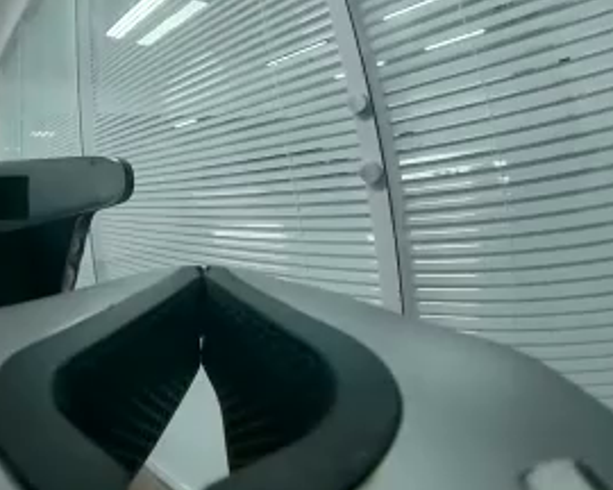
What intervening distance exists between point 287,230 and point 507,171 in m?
0.322

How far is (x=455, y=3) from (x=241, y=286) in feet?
1.483

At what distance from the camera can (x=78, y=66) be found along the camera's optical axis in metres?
0.865

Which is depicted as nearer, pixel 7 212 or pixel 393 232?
pixel 7 212

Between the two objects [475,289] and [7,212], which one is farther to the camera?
[475,289]

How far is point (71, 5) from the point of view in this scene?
846 millimetres

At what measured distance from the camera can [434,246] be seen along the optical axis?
1.517ft

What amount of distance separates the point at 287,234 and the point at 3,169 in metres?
0.479

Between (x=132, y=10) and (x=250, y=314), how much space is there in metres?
0.934

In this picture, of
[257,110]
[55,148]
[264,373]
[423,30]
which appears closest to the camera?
[264,373]

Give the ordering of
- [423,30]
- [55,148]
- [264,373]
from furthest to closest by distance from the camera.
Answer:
[55,148] > [423,30] > [264,373]

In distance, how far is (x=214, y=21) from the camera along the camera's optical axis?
53.4 cm

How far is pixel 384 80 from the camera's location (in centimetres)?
43.7

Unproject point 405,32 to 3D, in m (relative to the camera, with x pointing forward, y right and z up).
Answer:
(0.402, 0.146, 0.266)

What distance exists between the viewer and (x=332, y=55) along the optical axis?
449mm

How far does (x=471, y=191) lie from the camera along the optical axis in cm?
42.5

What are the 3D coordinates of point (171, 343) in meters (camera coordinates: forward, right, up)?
(0.097, -0.036, -0.030)

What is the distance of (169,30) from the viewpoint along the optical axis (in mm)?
604

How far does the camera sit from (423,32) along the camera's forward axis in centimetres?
39.3

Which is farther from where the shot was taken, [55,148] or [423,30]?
[55,148]

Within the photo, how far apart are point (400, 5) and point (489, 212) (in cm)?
28.8

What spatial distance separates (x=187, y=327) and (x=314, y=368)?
4.3 centimetres

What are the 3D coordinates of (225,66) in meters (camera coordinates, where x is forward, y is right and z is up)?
(0.548, -0.137, 0.316)
